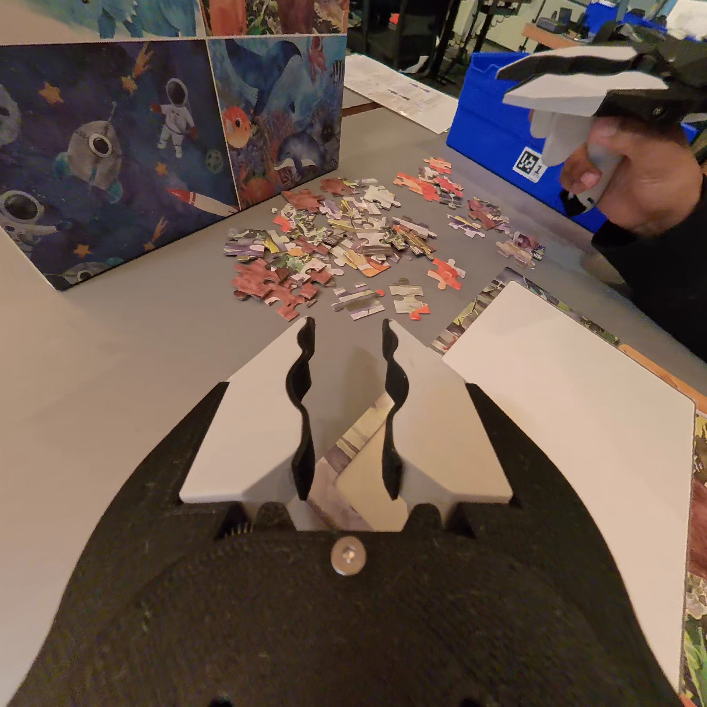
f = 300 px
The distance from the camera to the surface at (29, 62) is 137 millimetres.
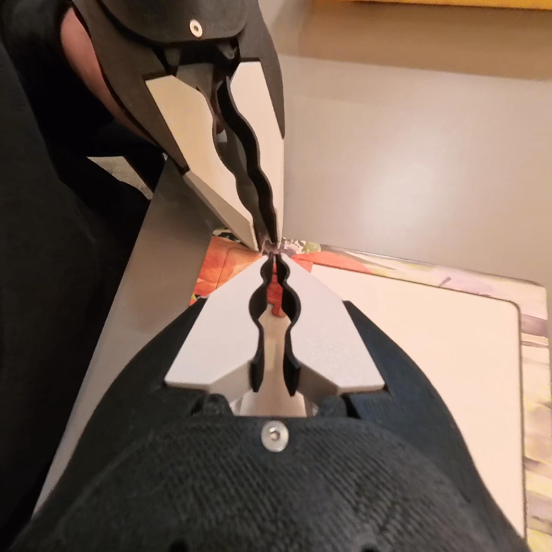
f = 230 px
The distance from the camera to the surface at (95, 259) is 166 millimetres.
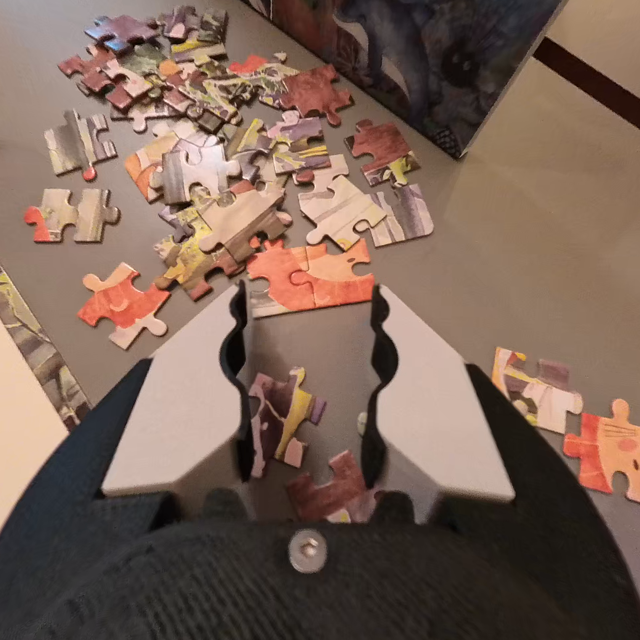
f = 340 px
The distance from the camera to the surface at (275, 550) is 50 millimetres.
